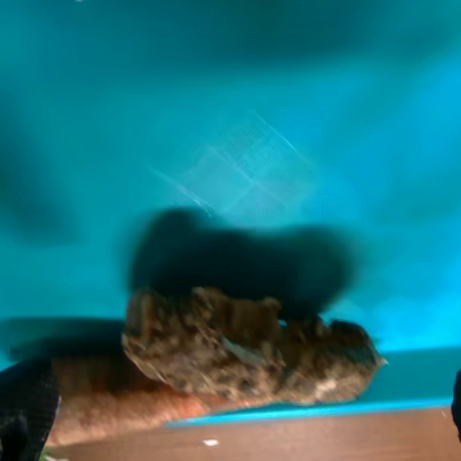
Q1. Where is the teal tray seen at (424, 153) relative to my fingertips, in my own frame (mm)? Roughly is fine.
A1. Right: 42mm / up: 45mm / forward: 29mm.

